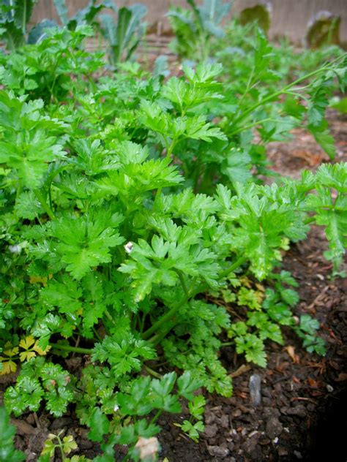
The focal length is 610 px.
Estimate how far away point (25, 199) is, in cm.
70.9
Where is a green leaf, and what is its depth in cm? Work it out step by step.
Position in the image: (85, 242)
Opposite edges: (58, 252), (117, 232)
Size in the image = √((117 - 58)² + (252 - 232)²) = 62 px
Real size ≈ 6.4 cm
Distance from the camera = focal length × real size / size in the image = 610 × 6.4 / 62 = 63.0 cm
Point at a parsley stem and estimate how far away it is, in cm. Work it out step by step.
Position in the image: (280, 92)
Opposite edges: (233, 120), (335, 60)
Size in the image = √((335 - 233)² + (120 - 60)²) = 118 px
Real size ≈ 16.3 cm
Distance from the camera = focal length × real size / size in the image = 610 × 16.3 / 118 = 84.3 cm
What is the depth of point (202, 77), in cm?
70.8
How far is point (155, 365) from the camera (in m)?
0.760
